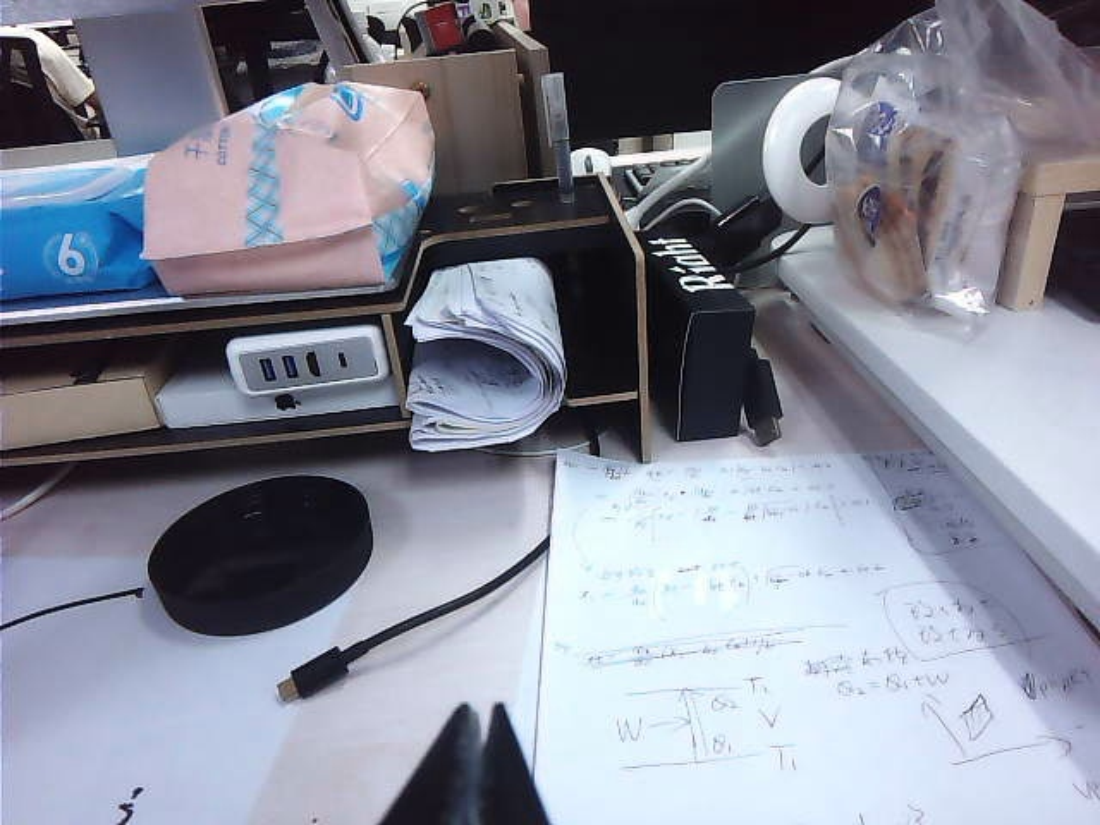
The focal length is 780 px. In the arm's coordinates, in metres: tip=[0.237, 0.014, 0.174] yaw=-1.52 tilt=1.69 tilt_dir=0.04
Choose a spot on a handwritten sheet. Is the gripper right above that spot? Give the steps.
Handwritten sheet: at (808, 638)
Spot straight below the gripper: below the picture
Error right in the picture ≈ 0.092 m
Error up in the picture ≈ 0.175 m
Picture right, in the arm's axes = (cos(yaw), sin(yaw)) = (cos(-1.52), sin(-1.52)) = (0.051, -0.999)
Picture up, in the arm's axes = (-sin(yaw), cos(yaw)) = (0.999, 0.051)
Move = error right × picture right + error up × picture up = 0.092 × (0.051, -0.999) + 0.175 × (0.999, 0.051) = (0.180, -0.083) m
Goal = tip + move = (0.237, 0.014) + (0.180, -0.083) = (0.417, -0.069) m
Distance to move = √(0.180² + (-0.083)²) = 0.198 m
Lined up (within 0.02 m)? 0.198 ≥ 0.02, so no
